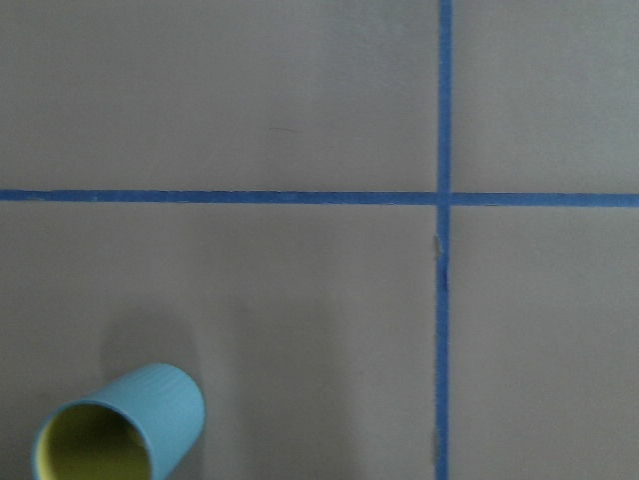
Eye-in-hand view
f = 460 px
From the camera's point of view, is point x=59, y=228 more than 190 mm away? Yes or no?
yes

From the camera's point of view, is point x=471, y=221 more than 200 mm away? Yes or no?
yes

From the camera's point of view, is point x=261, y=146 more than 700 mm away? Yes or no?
no

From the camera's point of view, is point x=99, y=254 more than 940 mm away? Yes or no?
no

